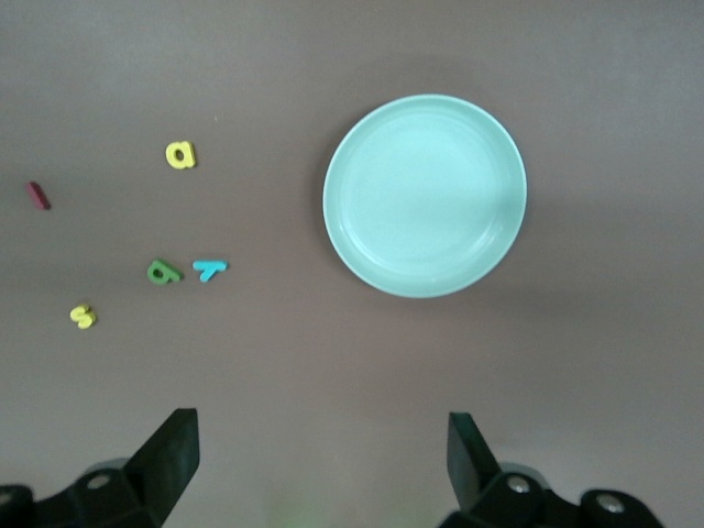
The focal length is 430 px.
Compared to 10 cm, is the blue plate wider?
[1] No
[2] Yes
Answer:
2
